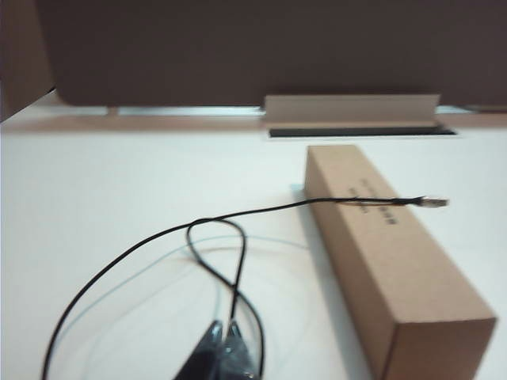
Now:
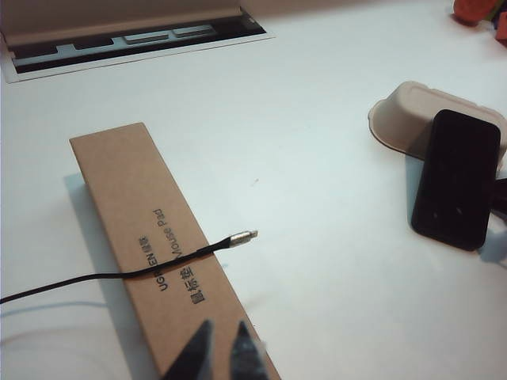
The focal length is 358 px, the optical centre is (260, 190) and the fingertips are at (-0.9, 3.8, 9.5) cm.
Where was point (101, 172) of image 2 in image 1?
[326, 158]
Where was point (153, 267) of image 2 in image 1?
[358, 198]
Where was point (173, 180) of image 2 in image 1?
[377, 169]
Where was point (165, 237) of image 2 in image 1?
[368, 191]
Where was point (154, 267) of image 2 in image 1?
[359, 199]
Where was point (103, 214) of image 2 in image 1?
[324, 174]
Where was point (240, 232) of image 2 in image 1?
[431, 197]
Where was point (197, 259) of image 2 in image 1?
[393, 205]
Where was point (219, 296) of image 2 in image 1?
[410, 225]
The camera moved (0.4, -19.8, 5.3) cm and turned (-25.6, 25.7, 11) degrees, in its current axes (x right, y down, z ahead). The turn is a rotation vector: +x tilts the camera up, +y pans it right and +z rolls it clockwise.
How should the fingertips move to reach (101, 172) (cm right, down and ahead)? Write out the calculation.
In image 1: (326, 158)
Lens distortion: small
Corrected for the turn = (326, 158) rotated by (25.6, -25.7, -11) degrees = (131, -26)
Parallax in y = -26 - 172 = -198 px
Pixels from centre = -26 - 190 = -216 px
Depth = (focal length × move down - pixels from centre × move ahead) / parallax = (358 × (-19.8) - (-216) × 5.3) / (-198) = (-7088.4 - (-1144.8)) / (-198) = -5943.6 / (-198) = 30.0 cm
Right of the camera = (x - centre x) × depth / focal length = (101 - 260) × 30.0 / 358 = -13.3 cm
Down from the camera = (y - centre y) × depth / focal length = (172 - 190) × 30.0 / 358 = -1.5 cm
Offset = (right, down, depth) - fingertips = (-13.3, -1.5, 30.0) - (-0.9, 3.8, 9.5) = (-12.4, -5.3, 20.5) cm
Between the fingers? no
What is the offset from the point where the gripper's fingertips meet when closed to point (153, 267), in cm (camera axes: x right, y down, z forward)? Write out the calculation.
In image 1: (358, 198)
Lens distortion: small
Corrected for the turn = (358, 198) rotated by (25.6, -25.7, -11) degrees = (177, 23)
Parallax in y = 23 - 267 = -244 px
Pixels from centre = 23 - 190 = -167 px
Depth = (focal length × move down - pixels from centre × move ahead) / parallax = (358 × (-19.8) - (-167) × 5.3) / (-244) = (-7088.4 - (-885.1)) / (-244) = -6203.3 / (-244) = 25.4 cm
Right of the camera = (x - centre x) × depth / focal length = (153 - 260) × 25.4 / 358 = -7.6 cm
Down from the camera = (y - centre y) × depth / focal length = (267 - 190) × 25.4 / 358 = 5.5 cm
Offset = (right, down, depth) - fingertips = (-7.6, 5.5, 25.4) - (-0.9, 3.8, 9.5) = (-6.7, 1.7, 15.9) cm
Between the fingers? no
